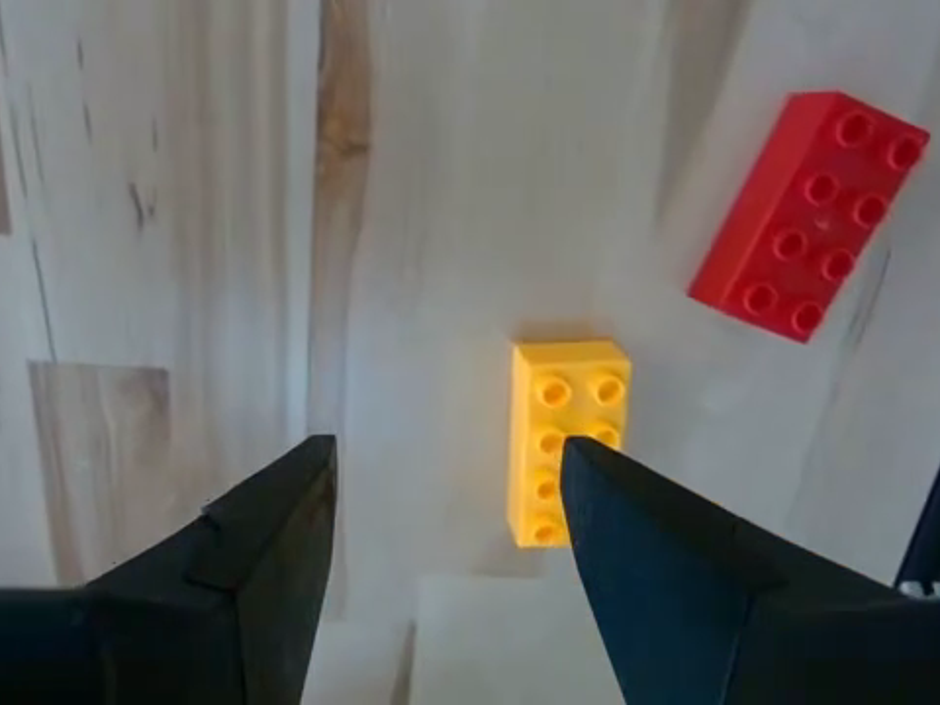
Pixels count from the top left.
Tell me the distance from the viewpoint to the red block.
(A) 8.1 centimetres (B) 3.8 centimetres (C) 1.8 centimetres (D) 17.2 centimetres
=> (D)
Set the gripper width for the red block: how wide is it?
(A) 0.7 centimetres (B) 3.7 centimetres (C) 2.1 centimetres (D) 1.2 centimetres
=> (B)
